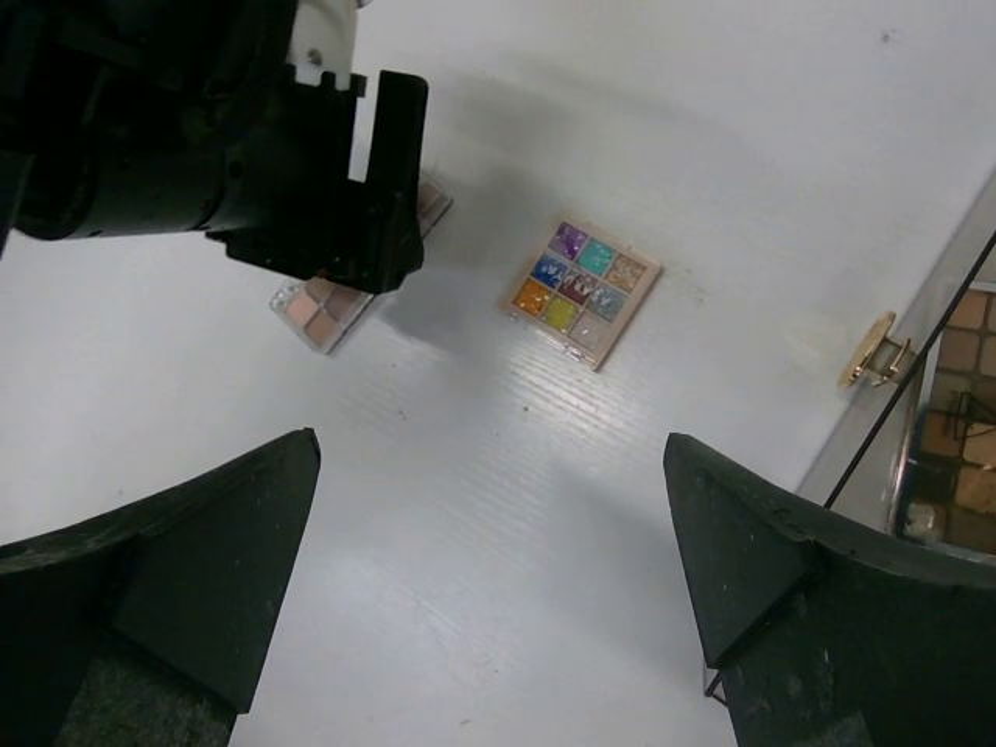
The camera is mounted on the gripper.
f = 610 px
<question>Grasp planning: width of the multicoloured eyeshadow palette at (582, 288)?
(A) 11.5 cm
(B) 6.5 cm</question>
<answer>(B) 6.5 cm</answer>
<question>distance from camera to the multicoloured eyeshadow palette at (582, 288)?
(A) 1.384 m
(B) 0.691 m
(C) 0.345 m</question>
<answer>(C) 0.345 m</answer>
